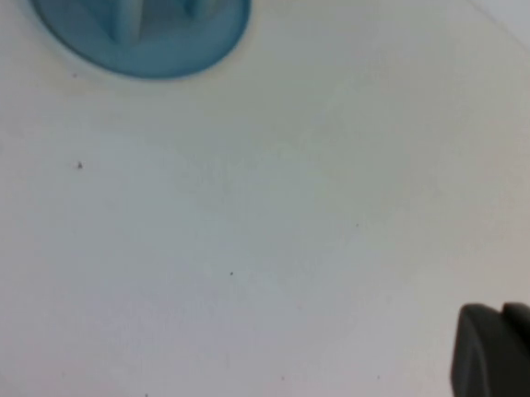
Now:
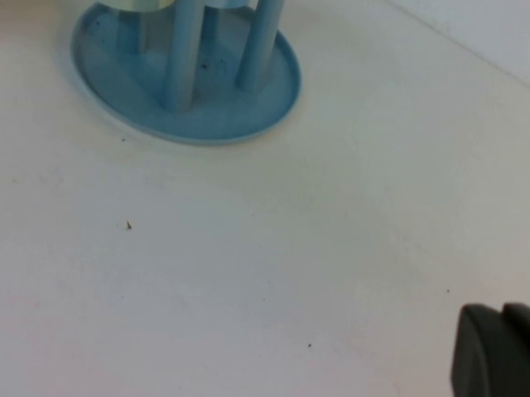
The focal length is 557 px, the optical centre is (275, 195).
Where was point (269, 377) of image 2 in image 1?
[197, 297]
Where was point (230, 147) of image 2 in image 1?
[177, 82]
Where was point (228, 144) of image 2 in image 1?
[174, 79]
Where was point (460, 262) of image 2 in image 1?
[376, 198]
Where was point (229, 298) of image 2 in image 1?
[167, 231]
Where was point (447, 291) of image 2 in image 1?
[360, 224]
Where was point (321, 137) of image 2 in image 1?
[266, 71]
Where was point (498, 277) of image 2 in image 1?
[407, 211]
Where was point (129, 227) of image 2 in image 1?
[79, 166]
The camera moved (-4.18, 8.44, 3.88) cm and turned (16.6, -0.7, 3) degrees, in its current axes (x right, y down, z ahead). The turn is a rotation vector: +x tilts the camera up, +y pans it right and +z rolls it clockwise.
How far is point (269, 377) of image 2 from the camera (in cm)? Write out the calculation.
In image 1: (197, 297)
Lens distortion: small
Without the rotation = (197, 297) rotated by (-16.6, 0.7, -3) degrees = (207, 483)
Parallax in y = 483 − 377 = 106 px
Pixels from centre = 483 − 195 = 288 px
Depth = (focal length × move down − pixels from centre × move ahead) / parallax = (557 × 8.44 − 288 × 3.88) / 106 = (4701.08 − 1117.44) / 106 = 3583.64 / 106 = 33.8 cm
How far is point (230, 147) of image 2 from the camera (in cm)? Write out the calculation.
In image 1: (177, 82)
Lens distortion: small
Without the rotation = (177, 82) rotated by (-16.6, 0.7, -3) degrees = (184, 250)
Parallax in y = 250 − 147 = 103 px
Pixels from centre = 250 − 195 = 55 px
Depth = (focal length × move down − pixels from centre × move ahead) / parallax = (557 × 8.44 − 55 × 3.88) / 103 = (4701.08 − 213.4) / 103 = 4487.68 / 103 = 43.6 cm
